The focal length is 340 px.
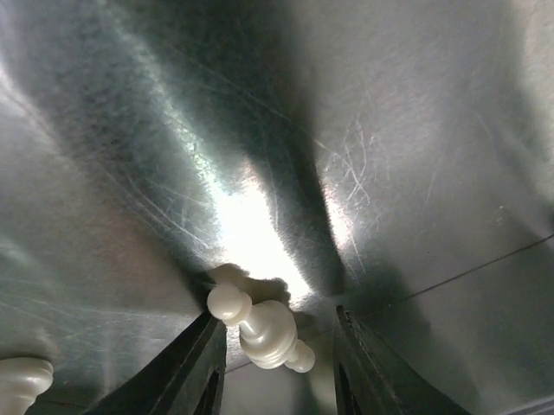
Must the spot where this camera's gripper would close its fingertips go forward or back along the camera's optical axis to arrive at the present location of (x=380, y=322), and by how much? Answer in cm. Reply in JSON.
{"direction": "forward", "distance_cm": 1.8}

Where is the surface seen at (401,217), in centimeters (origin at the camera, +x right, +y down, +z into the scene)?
(3.0, 0.2, 8.2)

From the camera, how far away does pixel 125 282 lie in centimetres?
7.6

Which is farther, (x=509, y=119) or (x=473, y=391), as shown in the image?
(x=473, y=391)

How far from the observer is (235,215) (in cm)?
6.9

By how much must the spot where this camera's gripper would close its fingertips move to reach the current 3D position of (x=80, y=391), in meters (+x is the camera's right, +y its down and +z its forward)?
(-0.064, 0.026, 0.013)

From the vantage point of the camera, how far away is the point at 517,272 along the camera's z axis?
0.106 m

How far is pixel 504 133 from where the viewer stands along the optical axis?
7.0cm

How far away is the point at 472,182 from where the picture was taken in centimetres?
7.9

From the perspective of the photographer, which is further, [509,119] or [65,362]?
[65,362]

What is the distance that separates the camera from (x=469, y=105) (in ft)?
0.205

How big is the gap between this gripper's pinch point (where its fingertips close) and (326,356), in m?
0.039

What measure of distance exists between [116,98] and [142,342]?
0.076m

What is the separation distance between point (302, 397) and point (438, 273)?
0.067 meters

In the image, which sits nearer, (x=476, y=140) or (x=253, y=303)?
(x=476, y=140)

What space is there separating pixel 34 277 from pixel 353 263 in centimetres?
7.4

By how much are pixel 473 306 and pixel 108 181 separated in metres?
0.108

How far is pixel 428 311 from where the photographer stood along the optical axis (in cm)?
11.0

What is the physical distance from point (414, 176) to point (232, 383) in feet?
0.325

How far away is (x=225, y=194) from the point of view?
6.4 centimetres

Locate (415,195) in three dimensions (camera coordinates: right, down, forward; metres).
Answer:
(0.031, -0.003, 0.078)

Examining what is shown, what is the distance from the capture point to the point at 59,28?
0.040 metres

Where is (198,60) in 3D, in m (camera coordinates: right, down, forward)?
(-0.011, -0.020, 0.046)

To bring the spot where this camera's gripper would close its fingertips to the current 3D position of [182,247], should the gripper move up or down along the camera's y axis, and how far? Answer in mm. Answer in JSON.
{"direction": "up", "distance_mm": 25}

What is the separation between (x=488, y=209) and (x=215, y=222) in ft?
0.232
